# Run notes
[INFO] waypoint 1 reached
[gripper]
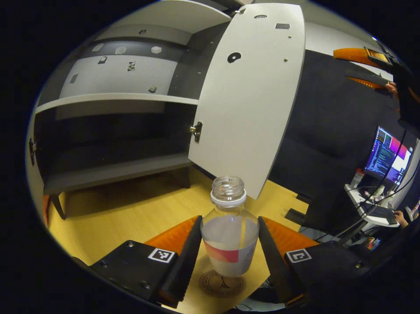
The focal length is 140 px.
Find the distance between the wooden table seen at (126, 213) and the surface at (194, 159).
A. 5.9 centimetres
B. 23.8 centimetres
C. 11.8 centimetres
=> B
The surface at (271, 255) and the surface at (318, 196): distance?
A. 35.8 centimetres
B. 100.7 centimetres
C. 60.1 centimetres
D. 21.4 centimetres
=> B
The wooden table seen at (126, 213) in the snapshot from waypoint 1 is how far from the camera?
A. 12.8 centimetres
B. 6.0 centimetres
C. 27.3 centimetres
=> C
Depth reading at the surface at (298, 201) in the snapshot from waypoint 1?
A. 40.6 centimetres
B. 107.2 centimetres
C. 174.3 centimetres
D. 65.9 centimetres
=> A
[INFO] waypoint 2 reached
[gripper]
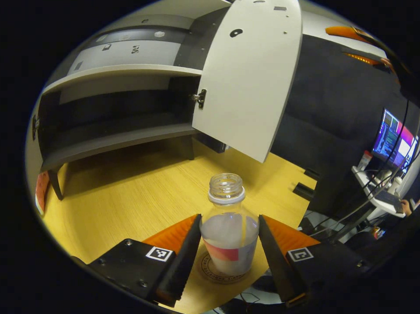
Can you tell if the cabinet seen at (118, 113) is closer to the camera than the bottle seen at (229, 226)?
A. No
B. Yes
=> A
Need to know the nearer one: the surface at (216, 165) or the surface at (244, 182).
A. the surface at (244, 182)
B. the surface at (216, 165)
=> A
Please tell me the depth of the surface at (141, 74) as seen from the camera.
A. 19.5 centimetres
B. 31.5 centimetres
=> B
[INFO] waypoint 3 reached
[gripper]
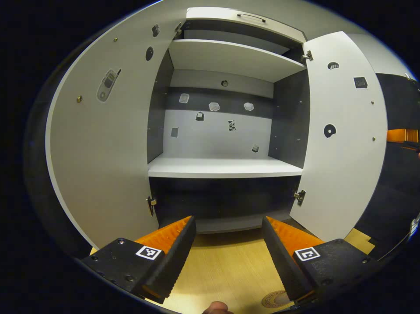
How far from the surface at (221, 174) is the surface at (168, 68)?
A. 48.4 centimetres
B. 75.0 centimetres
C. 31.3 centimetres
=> A
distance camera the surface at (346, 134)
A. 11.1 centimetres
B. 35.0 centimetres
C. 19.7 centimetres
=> C
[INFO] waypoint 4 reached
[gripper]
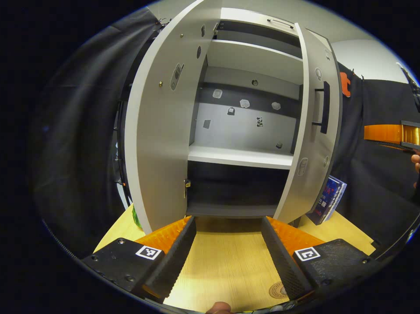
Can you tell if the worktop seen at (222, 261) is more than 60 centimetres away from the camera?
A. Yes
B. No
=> B
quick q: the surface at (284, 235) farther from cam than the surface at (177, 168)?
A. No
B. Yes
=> A
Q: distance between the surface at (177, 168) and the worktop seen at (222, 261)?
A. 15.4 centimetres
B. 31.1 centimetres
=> B
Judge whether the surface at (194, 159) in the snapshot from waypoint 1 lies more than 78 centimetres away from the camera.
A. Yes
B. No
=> B
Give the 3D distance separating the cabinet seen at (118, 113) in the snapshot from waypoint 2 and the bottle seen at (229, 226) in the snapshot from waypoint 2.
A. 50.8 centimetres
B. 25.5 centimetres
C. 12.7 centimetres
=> A
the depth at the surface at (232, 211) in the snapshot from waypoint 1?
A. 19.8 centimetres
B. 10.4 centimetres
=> B
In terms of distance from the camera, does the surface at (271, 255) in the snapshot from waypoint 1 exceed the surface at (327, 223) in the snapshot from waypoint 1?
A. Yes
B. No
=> B
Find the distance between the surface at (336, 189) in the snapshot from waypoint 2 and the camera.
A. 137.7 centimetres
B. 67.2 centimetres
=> B
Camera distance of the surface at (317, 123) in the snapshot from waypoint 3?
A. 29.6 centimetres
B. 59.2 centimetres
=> A
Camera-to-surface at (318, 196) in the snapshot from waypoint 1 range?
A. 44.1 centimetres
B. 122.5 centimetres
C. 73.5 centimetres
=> C
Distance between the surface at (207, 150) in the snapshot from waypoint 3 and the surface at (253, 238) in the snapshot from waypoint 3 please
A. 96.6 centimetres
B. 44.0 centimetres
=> B
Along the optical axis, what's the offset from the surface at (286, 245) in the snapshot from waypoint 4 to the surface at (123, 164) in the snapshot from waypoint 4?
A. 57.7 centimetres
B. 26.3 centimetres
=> A
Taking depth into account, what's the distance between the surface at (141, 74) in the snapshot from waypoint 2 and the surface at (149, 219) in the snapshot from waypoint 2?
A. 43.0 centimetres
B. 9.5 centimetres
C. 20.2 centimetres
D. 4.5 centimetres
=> A
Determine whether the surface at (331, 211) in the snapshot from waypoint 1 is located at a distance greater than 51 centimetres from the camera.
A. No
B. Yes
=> B
